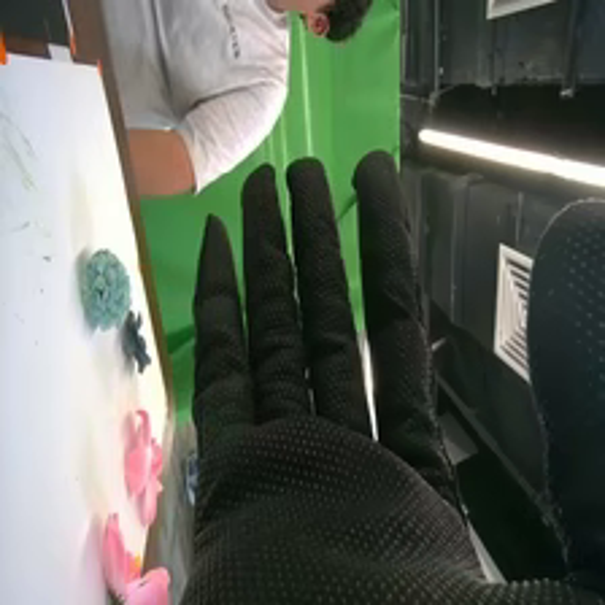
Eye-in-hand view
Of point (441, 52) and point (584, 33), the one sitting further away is point (441, 52).
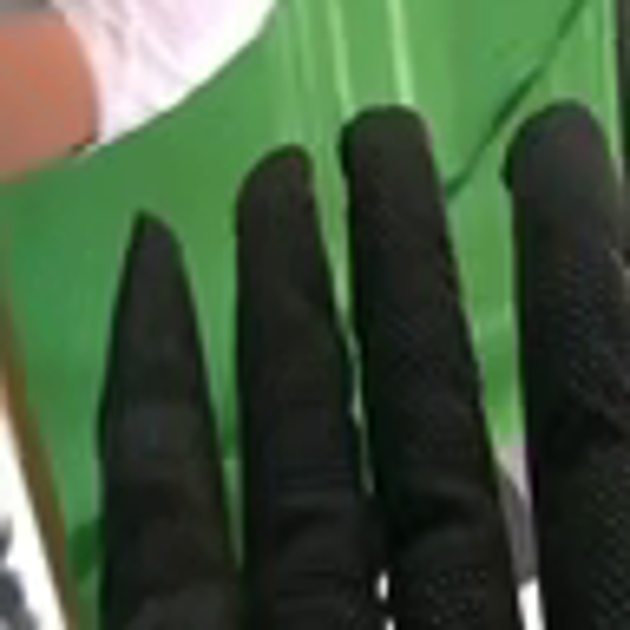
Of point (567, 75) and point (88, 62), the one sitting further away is point (567, 75).
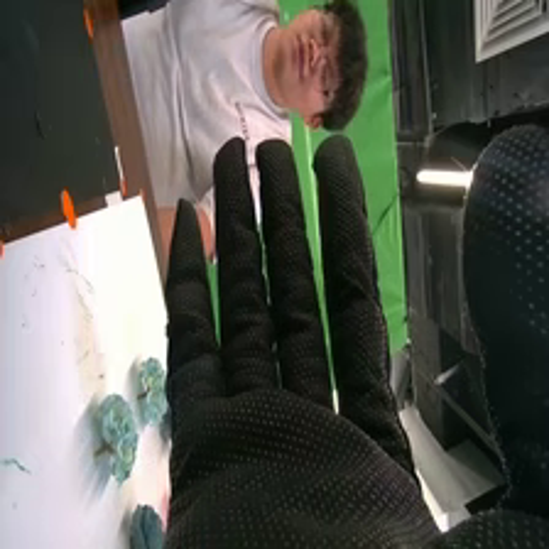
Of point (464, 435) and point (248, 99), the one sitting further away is point (464, 435).
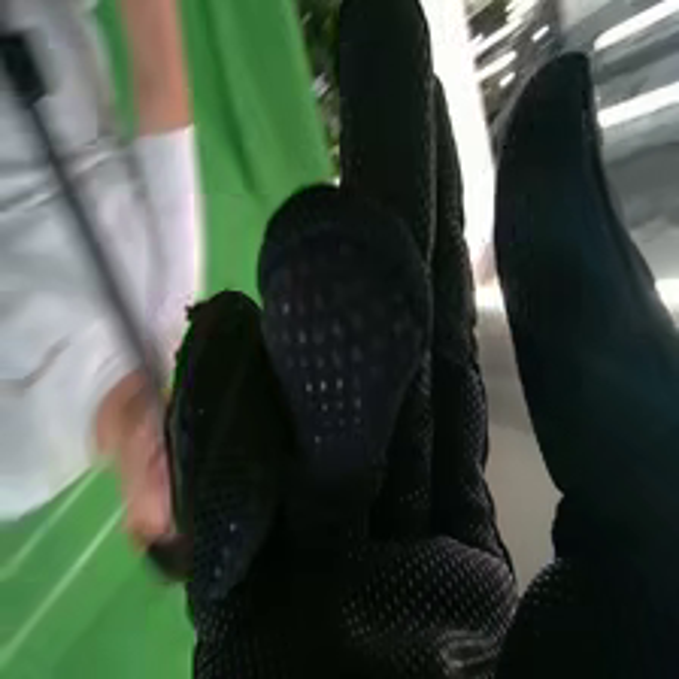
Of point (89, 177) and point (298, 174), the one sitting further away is point (298, 174).
